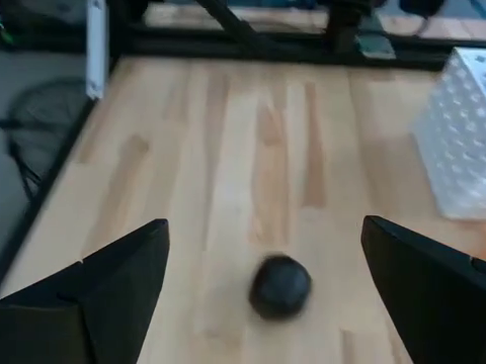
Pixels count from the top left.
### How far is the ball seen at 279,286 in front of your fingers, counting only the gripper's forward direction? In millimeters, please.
128 millimeters

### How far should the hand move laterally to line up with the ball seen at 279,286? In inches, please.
0.8 inches to the right

